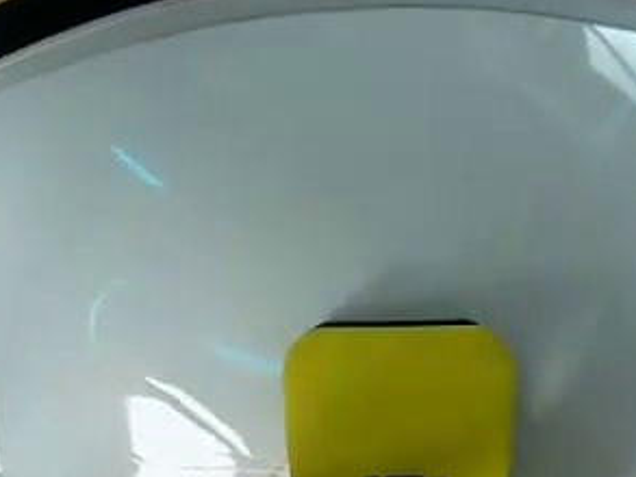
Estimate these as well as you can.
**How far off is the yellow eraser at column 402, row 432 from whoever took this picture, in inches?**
3.2 inches

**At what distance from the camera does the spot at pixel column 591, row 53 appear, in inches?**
4.6 inches

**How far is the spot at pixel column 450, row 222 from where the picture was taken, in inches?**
4.6 inches

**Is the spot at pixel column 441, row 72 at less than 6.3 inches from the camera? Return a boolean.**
True

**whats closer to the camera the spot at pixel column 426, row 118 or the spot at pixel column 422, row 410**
The spot at pixel column 422, row 410

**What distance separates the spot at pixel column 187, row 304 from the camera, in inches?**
5.0 inches

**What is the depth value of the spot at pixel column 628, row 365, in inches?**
4.1 inches

